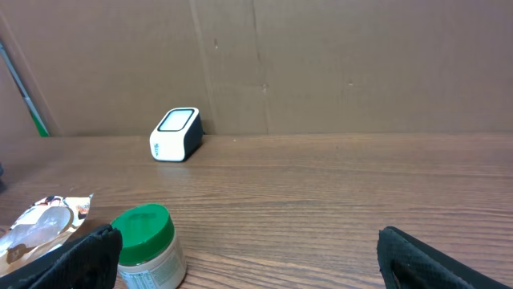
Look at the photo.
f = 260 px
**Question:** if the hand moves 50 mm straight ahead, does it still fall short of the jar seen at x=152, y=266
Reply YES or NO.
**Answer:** YES

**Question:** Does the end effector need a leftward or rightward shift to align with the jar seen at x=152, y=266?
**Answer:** left

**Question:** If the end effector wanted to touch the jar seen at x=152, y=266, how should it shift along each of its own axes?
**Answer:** 103 mm to the left / 149 mm down / 113 mm forward

